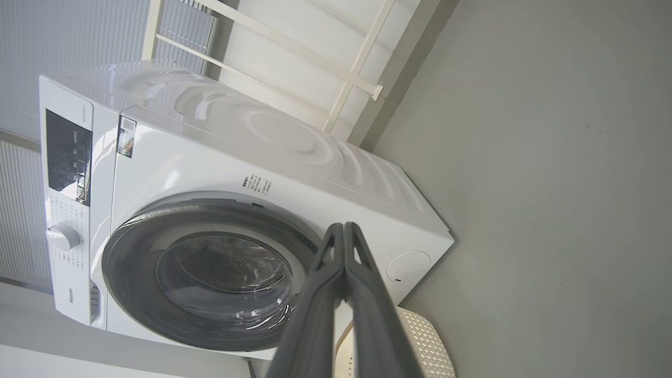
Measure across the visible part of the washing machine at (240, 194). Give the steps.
Physical size ≈ 59.3 cm
Edge pixels: (215, 350), (256, 100)
Size in the image = √((256 − 215)² + (350 − 100)²) = 253 px
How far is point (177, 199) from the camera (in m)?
0.42
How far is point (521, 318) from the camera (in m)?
0.41
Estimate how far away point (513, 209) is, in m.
0.48
